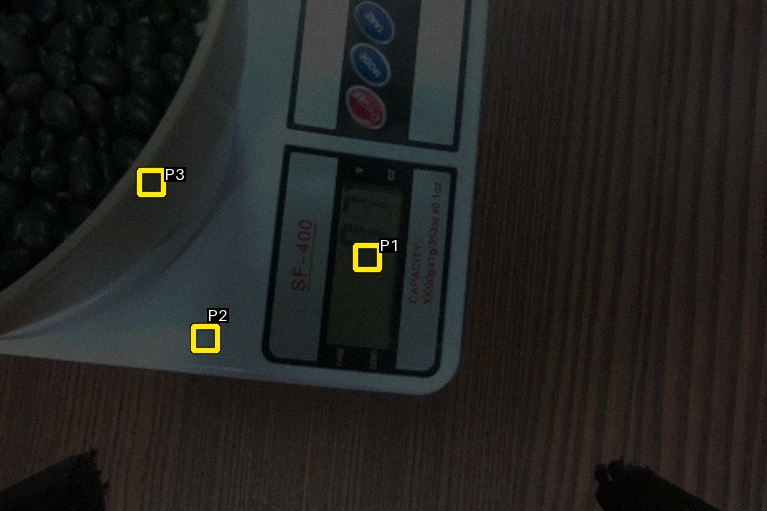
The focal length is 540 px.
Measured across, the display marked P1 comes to two centimetres.
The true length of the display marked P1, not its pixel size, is five centimetres.
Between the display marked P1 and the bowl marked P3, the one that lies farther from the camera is the display.
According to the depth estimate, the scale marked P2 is sixteen centimetres from the camera.
